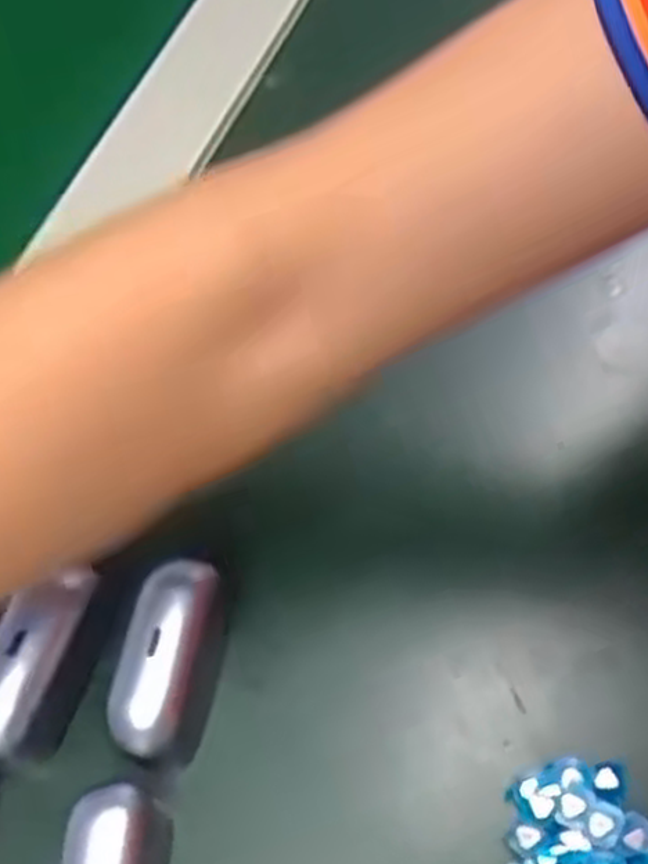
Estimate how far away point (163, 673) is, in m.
0.313
